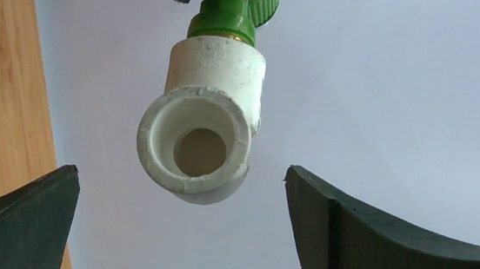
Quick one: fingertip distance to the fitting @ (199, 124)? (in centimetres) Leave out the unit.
2.7
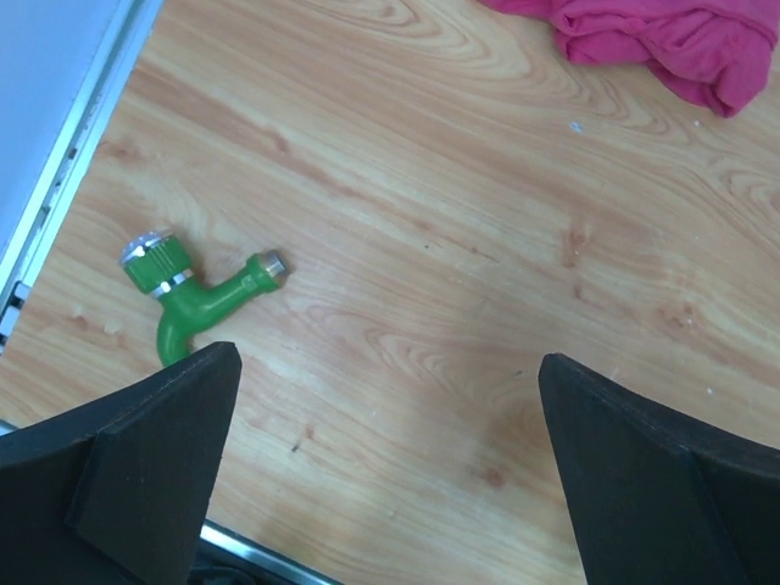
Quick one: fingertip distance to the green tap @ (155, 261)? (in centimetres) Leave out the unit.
22.9
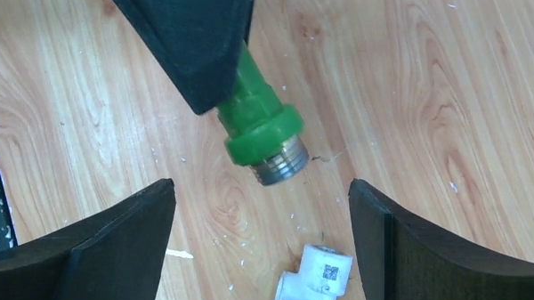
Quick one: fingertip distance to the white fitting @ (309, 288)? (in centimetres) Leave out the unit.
15.6
